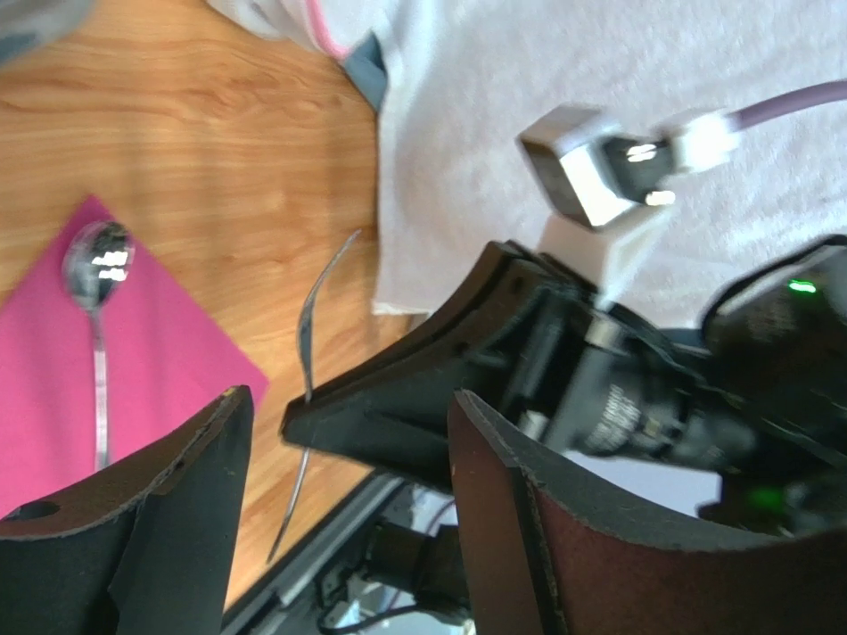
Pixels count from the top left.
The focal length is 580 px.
lateral gap from the fingertips to the spoon at (101,251) (meters) ... left 0.125
the spoon at (101,251) forward separation from the gripper tips along the approach axis (meters) ... 0.129
